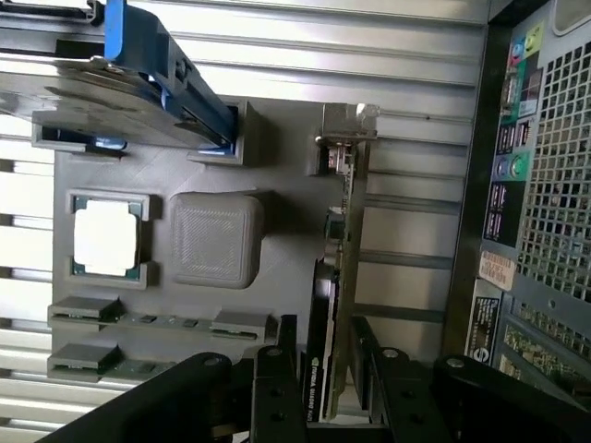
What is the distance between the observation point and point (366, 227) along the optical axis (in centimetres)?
25.7

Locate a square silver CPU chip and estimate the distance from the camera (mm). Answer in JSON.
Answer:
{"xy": [106, 238], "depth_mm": 241}

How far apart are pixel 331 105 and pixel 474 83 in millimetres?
170

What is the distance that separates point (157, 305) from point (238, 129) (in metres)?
0.139

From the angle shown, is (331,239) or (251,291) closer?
(331,239)

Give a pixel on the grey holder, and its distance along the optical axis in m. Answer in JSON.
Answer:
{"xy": [211, 240], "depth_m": 0.110}

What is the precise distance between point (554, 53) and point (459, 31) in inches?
2.99

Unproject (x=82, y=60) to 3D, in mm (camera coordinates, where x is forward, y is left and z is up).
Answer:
(97, 57, 45)

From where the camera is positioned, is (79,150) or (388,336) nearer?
(79,150)

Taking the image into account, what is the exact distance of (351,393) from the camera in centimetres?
26.9

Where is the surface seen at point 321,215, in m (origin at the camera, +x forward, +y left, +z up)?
(0.251, -0.019, 0.007)

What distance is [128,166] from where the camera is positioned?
0.822 feet

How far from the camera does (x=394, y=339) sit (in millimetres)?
263

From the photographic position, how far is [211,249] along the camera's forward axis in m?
0.111

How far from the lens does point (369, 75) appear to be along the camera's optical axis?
247 mm

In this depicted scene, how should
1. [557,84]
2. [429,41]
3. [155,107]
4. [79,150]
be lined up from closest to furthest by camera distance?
[155,107] → [557,84] → [79,150] → [429,41]

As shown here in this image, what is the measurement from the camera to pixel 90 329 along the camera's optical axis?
0.779 feet

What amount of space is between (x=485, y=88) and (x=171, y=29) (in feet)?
0.696

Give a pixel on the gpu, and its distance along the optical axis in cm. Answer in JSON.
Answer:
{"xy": [338, 249], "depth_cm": 17.9}

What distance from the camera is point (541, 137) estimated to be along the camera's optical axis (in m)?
0.187
